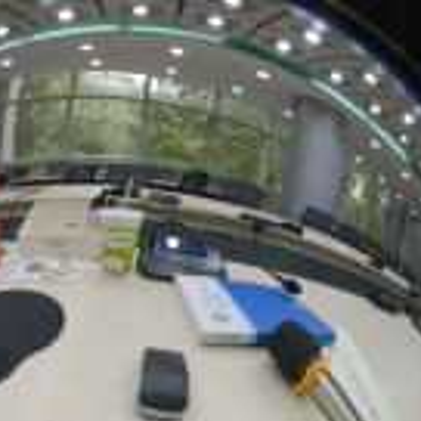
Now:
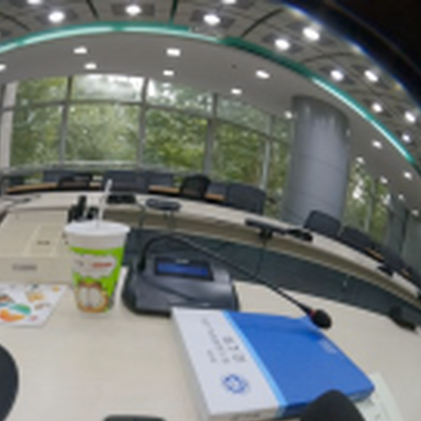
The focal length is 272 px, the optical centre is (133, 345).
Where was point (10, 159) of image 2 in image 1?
[13, 152]
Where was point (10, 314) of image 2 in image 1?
[49, 275]
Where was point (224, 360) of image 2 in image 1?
[213, 305]
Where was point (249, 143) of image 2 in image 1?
[249, 140]
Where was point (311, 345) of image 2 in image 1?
[283, 304]
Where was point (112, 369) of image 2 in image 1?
[133, 310]
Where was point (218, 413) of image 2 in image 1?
[208, 332]
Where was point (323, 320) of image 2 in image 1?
[293, 286]
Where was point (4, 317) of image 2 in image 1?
[44, 277]
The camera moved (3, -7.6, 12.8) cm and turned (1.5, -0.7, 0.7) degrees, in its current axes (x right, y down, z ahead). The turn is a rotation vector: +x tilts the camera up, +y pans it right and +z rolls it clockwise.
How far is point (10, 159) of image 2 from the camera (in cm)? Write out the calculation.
Same point in image 1: (13, 152)
Lens distortion: too large to triangulate
Estimated depth ≈ 379.2 cm
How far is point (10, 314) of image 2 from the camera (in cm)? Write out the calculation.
Same point in image 1: (49, 275)
Lens distortion: too large to triangulate
Estimated depth ≈ 40.6 cm
